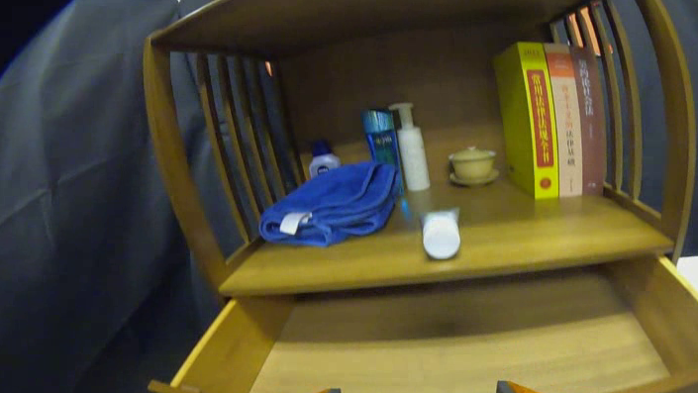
Query: How far is the small blue-capped bottle near column 323, row 158 away from the white tube near column 441, row 235, in centimetres? Digits only.
Result: 40.0
Query: Relative to the camera, is the saucer near column 474, row 183 nearer than the wooden drawer near column 458, row 354?
Result: No
Query: What's the z-distance of the folded blue towel near column 331, row 205 from the camera, in centimetres? Digits only.
Result: 46.3
Query: Looking at this photo, what's the depth of the white pump bottle near column 410, row 147, in centimetres? Digits only.
Result: 62.2
Query: Need depth of the white tube near column 441, row 235 from the camera. [centimetres] Digits only.
Result: 33.0
Query: Tell me the distance between the camera and the small blue-capped bottle near column 323, row 158. [centimetres] Digits only.
Result: 67.4
Query: Which one is deeper in the image, point column 351, row 179 or point column 580, row 387?
Result: point column 351, row 179
